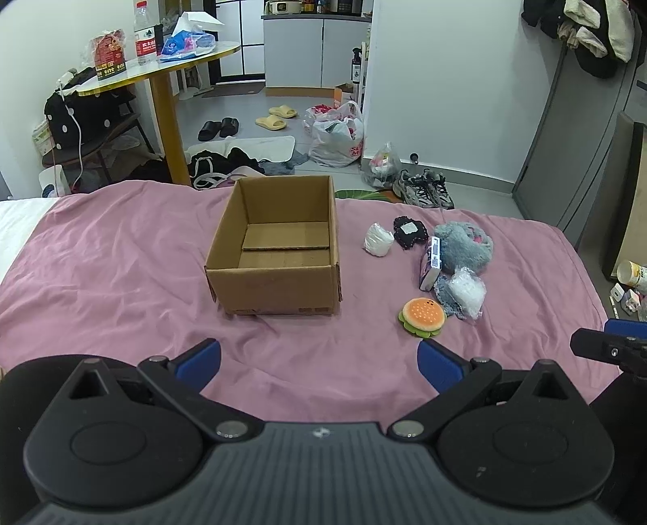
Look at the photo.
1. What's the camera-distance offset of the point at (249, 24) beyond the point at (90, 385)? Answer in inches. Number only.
82.5
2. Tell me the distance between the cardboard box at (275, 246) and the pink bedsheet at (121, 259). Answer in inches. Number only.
11.5
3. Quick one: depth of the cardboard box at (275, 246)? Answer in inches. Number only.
18.9
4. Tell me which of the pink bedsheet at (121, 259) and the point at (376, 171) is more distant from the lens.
point at (376, 171)
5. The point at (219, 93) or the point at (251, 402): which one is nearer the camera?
point at (251, 402)
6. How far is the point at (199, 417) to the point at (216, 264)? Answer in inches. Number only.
13.0
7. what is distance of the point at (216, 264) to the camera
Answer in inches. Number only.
14.7
